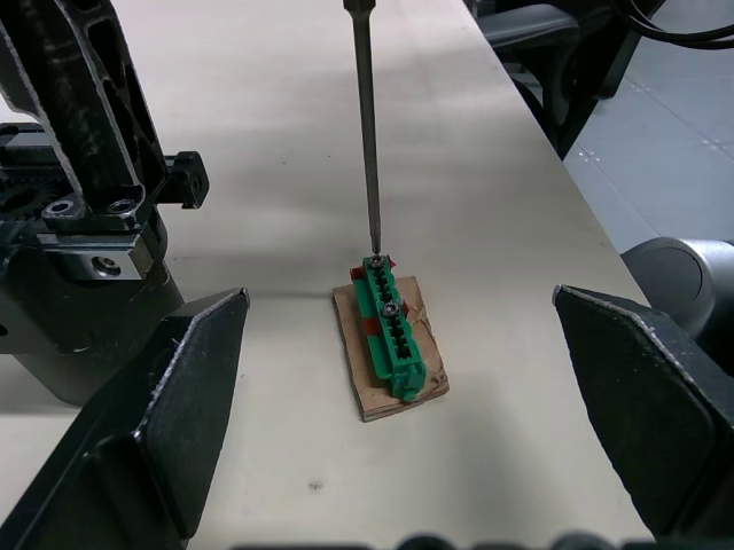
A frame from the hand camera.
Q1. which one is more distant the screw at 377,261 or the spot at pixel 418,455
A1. The screw at 377,261

